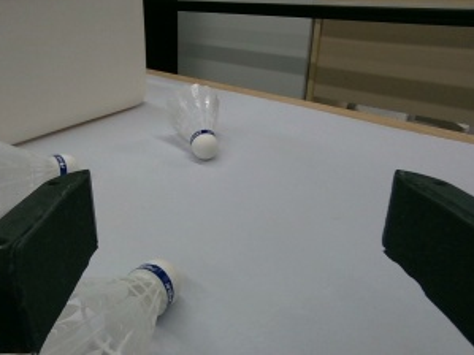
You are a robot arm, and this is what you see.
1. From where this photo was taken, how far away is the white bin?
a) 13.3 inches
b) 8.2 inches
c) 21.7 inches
a) 13.3 inches
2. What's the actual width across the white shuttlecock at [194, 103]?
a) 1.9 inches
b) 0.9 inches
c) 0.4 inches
a) 1.9 inches
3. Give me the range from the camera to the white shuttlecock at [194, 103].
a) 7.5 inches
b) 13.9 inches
b) 13.9 inches
